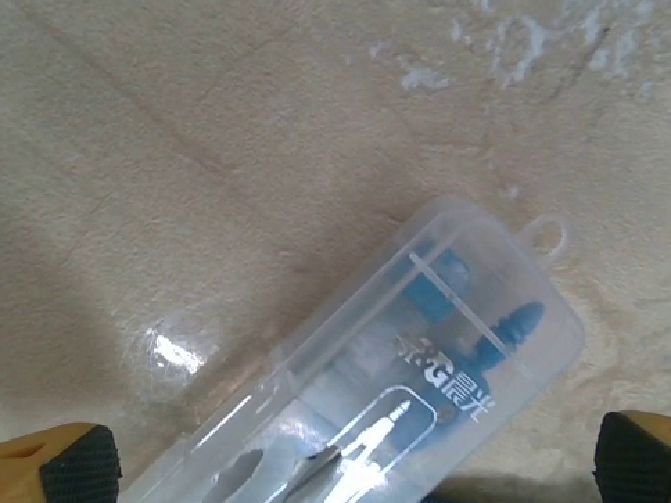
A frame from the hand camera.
(1) Identify the one closer to the camera: the spot at (617, 11) or the spot at (465, 453).
Solution: That's the spot at (617, 11).
(2) Let me know whether the spot at (259, 324) is farther from the camera than 0.2 meters. Reply YES or NO.
Solution: NO.
(3) Please report the distance between the lens and the spot at (65, 10). Use m.
Solution: About 0.081 meters.
(4) Tell me: the spot at (254, 500) or the spot at (277, 135), which is nearer the camera?
Solution: The nearer one is the spot at (277, 135).
